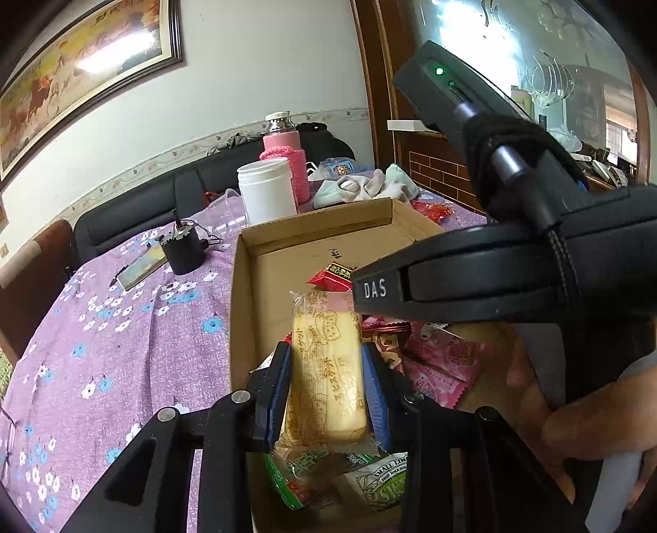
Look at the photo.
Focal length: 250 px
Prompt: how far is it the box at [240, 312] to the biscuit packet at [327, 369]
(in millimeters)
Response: Around 114 millimeters.

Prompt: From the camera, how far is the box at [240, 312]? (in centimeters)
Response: It's 19.9 centimeters away.

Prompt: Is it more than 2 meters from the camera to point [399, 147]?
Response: no

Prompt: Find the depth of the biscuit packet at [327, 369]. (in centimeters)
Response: I'd say 11.0 centimeters.

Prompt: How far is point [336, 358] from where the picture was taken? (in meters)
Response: Its depth is about 0.113 meters.

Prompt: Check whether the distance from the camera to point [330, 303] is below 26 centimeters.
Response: yes

